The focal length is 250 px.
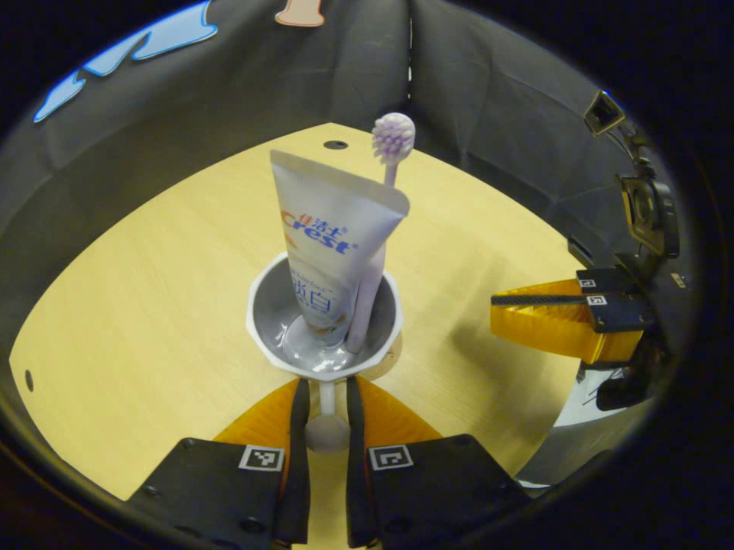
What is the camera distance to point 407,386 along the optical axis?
8.82 inches

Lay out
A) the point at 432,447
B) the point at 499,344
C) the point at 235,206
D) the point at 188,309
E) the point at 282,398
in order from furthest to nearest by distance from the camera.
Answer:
the point at 235,206, the point at 499,344, the point at 188,309, the point at 282,398, the point at 432,447

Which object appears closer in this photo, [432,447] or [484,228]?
[432,447]

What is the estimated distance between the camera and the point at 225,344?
0.21 meters

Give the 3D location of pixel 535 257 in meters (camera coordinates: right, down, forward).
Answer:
(0.328, -0.040, 0.388)

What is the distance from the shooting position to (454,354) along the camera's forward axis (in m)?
0.26

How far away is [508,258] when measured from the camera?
36.5 centimetres

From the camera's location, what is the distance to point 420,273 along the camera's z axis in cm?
31.3

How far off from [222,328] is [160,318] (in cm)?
9.0

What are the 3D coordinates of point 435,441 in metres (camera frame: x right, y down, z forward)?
(0.026, 0.063, 0.063)

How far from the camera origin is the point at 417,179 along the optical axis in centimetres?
45.0

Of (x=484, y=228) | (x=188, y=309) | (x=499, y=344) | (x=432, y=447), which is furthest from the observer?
(x=484, y=228)

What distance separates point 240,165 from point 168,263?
28.0 cm

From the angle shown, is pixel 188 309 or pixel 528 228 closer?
pixel 188 309

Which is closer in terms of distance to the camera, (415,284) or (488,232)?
(415,284)

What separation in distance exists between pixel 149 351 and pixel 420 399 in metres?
0.31

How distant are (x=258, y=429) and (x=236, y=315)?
0.625 ft

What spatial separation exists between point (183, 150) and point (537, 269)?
0.72 m

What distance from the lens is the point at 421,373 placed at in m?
0.23

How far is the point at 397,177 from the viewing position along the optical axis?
0.44 metres

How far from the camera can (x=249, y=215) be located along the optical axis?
0.32 meters

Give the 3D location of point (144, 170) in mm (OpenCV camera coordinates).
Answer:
(-403, -235, 273)

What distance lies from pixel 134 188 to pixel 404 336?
54.7 cm
